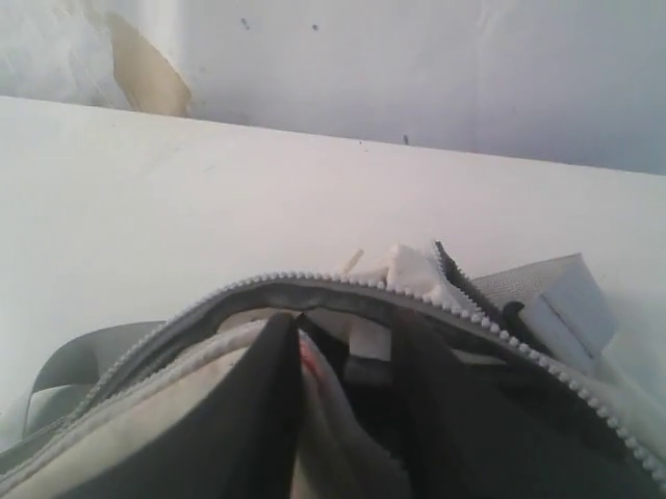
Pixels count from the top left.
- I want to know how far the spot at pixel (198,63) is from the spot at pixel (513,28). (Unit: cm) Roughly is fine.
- 32 cm
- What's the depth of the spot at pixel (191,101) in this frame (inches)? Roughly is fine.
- 23 in
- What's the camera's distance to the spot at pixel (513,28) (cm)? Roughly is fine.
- 39 cm
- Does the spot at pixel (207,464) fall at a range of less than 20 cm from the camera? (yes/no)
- yes
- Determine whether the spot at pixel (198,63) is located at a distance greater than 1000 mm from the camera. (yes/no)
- no
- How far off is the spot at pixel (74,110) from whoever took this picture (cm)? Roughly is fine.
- 61 cm
